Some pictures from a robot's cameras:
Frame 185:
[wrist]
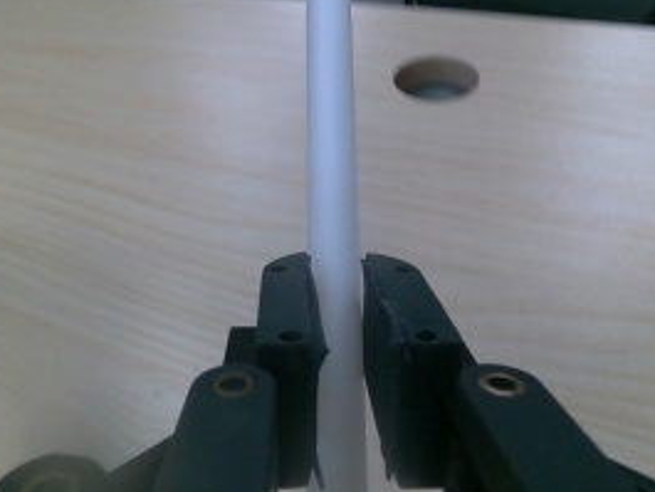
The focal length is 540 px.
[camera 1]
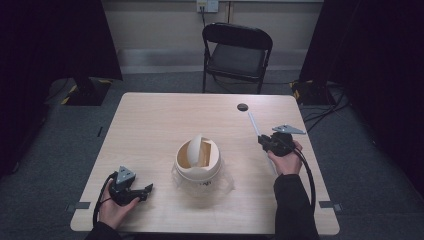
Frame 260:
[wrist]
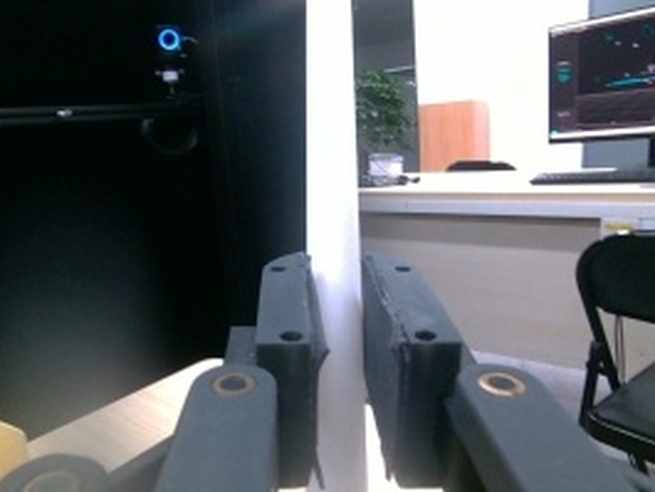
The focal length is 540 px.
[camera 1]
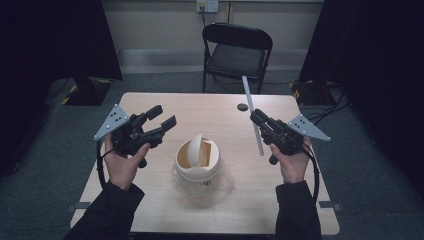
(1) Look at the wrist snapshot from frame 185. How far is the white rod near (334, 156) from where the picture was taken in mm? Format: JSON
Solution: {"value_mm": 122}
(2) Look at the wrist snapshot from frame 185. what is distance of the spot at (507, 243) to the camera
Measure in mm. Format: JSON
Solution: {"value_mm": 235}
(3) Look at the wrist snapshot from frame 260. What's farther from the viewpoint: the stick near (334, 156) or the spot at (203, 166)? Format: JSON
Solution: {"value": "spot at (203, 166)"}
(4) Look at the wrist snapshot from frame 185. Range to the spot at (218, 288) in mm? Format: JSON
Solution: {"value_mm": 229}
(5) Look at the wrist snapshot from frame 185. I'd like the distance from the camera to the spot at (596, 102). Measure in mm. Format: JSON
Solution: {"value_mm": 295}
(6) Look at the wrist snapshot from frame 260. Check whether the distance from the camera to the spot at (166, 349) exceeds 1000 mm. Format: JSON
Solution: {"value": true}
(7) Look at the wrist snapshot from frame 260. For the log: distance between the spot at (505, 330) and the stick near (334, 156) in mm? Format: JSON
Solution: {"value_mm": 1611}
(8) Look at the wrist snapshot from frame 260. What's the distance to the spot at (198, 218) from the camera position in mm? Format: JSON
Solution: {"value_mm": 1823}
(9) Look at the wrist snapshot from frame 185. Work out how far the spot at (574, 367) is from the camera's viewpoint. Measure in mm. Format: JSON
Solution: {"value_mm": 195}
